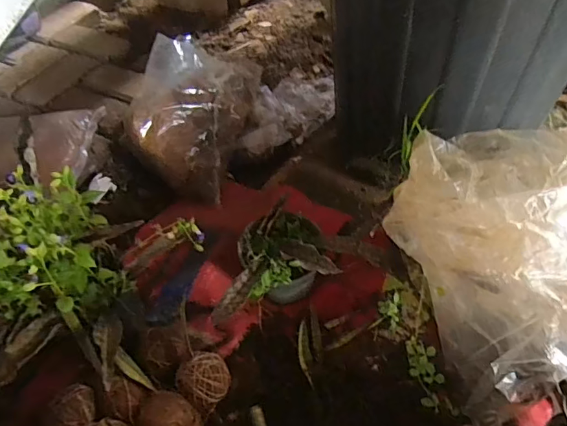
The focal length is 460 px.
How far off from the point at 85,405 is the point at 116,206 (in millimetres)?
447

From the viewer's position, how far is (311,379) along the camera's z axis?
0.676m

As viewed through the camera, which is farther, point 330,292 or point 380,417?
point 330,292

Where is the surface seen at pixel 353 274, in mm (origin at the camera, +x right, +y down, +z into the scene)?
(119, 105, 792)

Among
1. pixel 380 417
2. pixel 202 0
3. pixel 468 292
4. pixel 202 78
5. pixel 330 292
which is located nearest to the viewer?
pixel 468 292

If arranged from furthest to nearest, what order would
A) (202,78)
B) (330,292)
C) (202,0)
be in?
(202,0) → (202,78) → (330,292)

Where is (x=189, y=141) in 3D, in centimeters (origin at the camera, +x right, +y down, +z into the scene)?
(-18.2, -13.8, 88.6)

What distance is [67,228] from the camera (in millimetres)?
668

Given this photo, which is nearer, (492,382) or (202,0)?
(492,382)

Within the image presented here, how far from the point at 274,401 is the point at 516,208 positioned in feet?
1.358

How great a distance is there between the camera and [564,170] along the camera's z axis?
1.767 ft

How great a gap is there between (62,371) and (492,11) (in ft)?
2.820

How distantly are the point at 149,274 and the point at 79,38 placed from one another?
2.690 ft

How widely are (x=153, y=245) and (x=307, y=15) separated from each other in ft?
3.134

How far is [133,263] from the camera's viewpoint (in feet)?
2.215

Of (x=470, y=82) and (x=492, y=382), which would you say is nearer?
(x=492, y=382)

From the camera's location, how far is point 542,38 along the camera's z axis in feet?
1.958

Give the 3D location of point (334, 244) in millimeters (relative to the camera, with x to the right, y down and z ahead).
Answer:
(80, 49, 721)

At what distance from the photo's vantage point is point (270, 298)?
750mm

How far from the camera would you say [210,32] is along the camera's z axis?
1.272 meters

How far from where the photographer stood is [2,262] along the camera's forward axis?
57.6cm

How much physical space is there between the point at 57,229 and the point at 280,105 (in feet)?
1.877

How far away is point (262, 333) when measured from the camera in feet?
2.385
